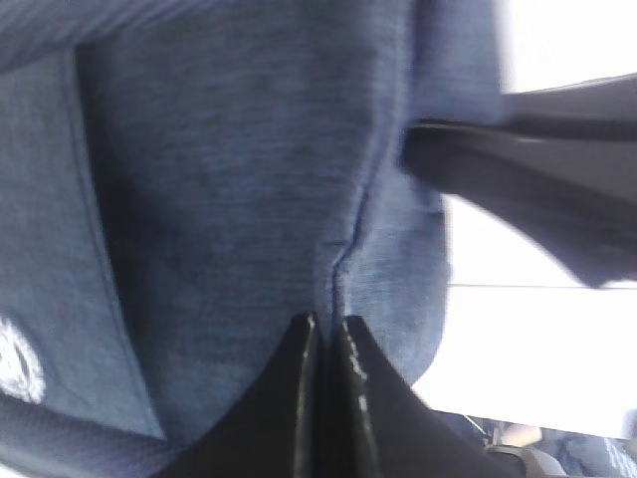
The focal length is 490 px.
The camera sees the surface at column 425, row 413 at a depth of 77 mm.
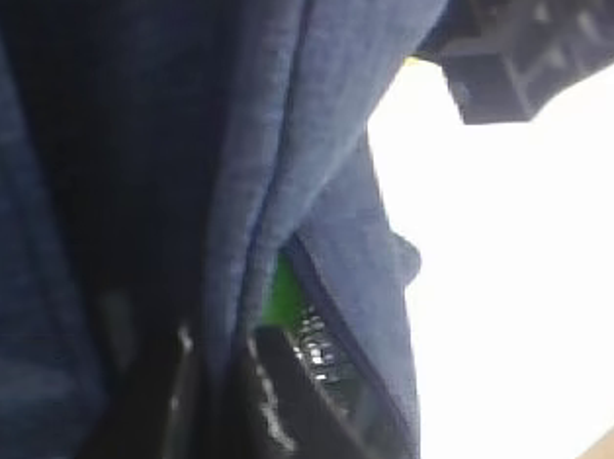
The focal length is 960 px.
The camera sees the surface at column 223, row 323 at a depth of 113 mm.
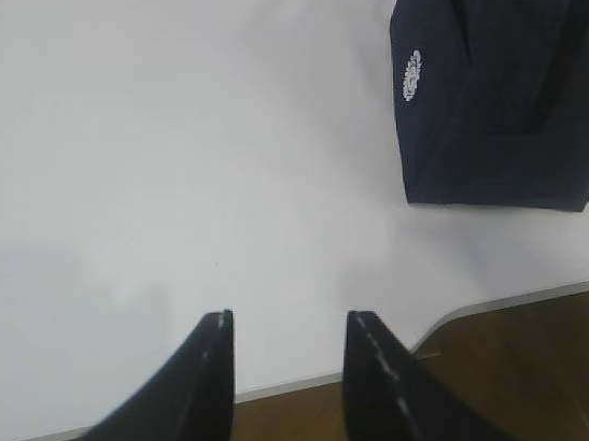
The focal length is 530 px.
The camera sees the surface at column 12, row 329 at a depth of 344 mm.
